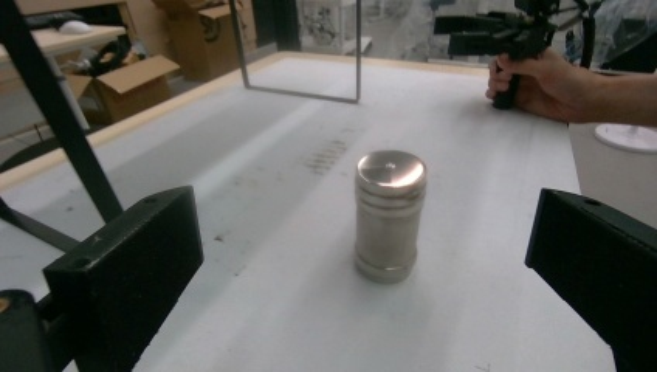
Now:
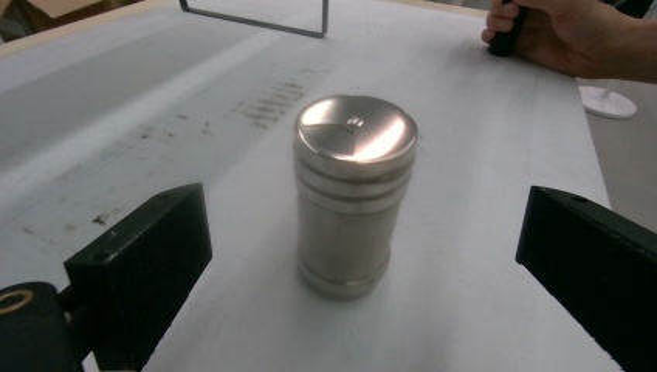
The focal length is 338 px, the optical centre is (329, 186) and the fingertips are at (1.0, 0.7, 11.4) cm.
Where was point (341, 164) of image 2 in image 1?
[384, 188]
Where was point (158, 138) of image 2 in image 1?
[246, 184]
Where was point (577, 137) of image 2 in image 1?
[564, 170]
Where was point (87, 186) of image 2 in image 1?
[206, 217]
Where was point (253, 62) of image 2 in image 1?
[305, 126]
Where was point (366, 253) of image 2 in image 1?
[400, 246]
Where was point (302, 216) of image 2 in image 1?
[359, 223]
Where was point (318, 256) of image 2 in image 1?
[369, 249]
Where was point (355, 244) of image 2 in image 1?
[393, 238]
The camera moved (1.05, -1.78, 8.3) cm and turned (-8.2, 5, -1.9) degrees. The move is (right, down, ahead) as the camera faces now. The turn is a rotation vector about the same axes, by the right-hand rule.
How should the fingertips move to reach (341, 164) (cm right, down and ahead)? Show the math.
In image 1: (384, 188)
Lens distortion: small
Corrected for the turn = (384, 188) rotated by (8.2, -5, 1.9) degrees = (355, 141)
Shift in y = 141 - 164 = -23 px
Pixels from centre = 141 - 186 = -45 px
Depth = (focal length · move down - pixels from centre · move ahead) / shift = (338 · (-1.78) - (-45) · 8.3) / (-23) = (-601.64 - (-373.5)) / (-23) = -228.14 / (-23) = 9.9 cm
Right of the camera = (x - centre x) · depth / focal length = (341 - 329) · 9.9 / 338 = 0.4 cm
Down from the camera = (y - centre y) · depth / focal length = (164 - 186) · 9.9 / 338 = -0.6 cm
Offset = (right, down, depth) - fingertips = (0.4, -0.6, 9.9) - (1.0, 0.7, 11.4) = (-0.6, -1.3, -1.5) cm
Between the fingers? maybe
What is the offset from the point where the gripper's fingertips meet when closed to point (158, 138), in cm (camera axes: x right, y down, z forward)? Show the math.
In image 1: (246, 184)
Lens distortion: small
Corrected for the turn = (246, 184) rotated by (8.2, -5, 1.9) degrees = (214, 131)
Shift in x = 214 - 158 = 56 px
Pixels from centre = 214 - 329 = -115 px
Depth = (focal length · move right - pixels from centre · move ahead) / shift = (338 · 1.05 - (-115) · 8.3) / 56 = (354.9 - (-954.5)) / 56 = 1309.4 / 56 = 23.4 cm
Right of the camera = (x - centre x) · depth / focal length = (158 - 329) · 23.4 / 338 = -11.8 cm
Down from the camera = (y - centre y) · depth / focal length = (138 - 186) · 23.4 / 338 = -3.3 cm
Offset = (right, down, depth) - fingertips = (-11.8, -3.3, 23.4) - (1.0, 0.7, 11.4) = (-12.8, -4.0, 12.0) cm
Between the fingers? no
